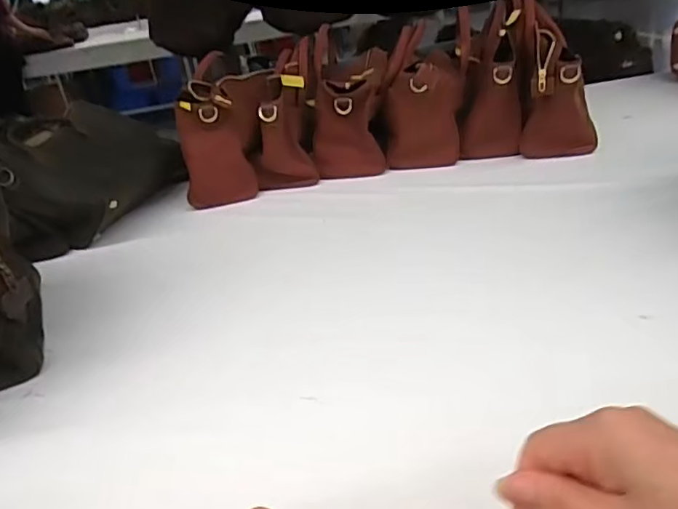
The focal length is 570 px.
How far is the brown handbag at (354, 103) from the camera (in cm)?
103.8
